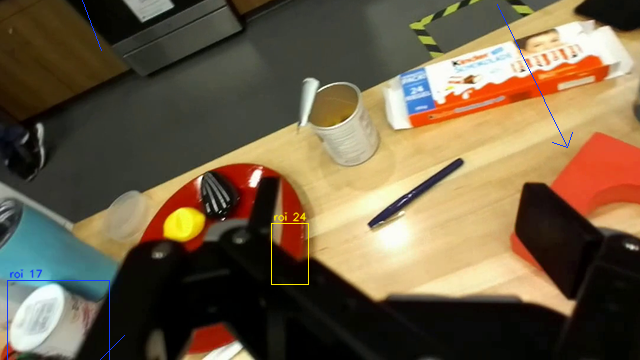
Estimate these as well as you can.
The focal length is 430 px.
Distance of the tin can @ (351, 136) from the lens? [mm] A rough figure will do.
approx. 549 mm
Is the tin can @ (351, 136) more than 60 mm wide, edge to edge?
yep
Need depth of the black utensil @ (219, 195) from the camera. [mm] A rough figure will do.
approx. 620 mm
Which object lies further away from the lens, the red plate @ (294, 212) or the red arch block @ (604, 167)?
the red plate
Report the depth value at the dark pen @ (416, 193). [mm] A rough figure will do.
approx. 539 mm
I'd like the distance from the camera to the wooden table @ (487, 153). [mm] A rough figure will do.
approx. 543 mm
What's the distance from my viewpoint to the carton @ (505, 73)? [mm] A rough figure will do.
approx. 565 mm
